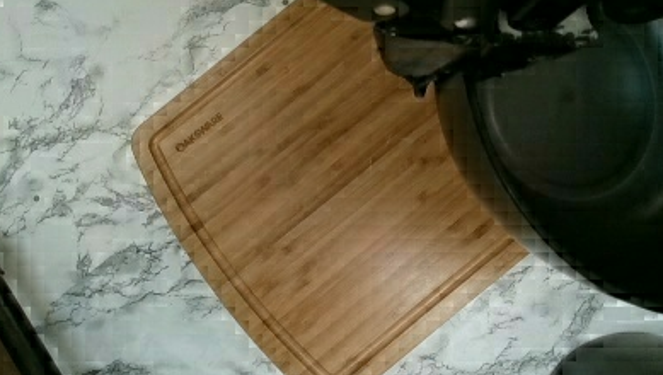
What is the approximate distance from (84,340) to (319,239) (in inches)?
8.99

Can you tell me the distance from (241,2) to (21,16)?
0.716 feet

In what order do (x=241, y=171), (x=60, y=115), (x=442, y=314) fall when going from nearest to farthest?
(x=442, y=314)
(x=241, y=171)
(x=60, y=115)

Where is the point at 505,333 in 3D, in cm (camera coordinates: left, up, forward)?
(-14.2, -11.9, 42.9)

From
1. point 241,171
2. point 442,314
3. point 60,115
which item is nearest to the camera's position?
point 442,314

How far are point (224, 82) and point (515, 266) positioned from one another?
0.297 meters

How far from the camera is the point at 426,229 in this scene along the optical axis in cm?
43.1

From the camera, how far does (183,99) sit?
1.559 ft

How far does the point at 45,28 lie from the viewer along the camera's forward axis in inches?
19.96

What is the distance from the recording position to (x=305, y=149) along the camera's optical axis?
0.452m

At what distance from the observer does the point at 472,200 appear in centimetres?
42.8

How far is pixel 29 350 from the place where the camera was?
42.5cm

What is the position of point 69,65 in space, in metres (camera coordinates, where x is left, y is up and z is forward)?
(0.246, 0.114, 0.499)

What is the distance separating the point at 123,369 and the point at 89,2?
1.109ft

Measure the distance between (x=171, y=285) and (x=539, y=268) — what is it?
31.4 centimetres

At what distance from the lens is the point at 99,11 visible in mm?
501

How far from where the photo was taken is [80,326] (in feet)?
1.556

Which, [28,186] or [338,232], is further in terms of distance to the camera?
[28,186]

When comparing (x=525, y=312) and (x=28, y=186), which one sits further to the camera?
(x=28, y=186)

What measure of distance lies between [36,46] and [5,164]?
0.115 meters

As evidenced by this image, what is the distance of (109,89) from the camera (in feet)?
1.611

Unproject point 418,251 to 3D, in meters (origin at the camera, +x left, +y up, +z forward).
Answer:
(-0.071, -0.052, 0.429)

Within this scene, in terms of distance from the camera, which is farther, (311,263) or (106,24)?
(106,24)
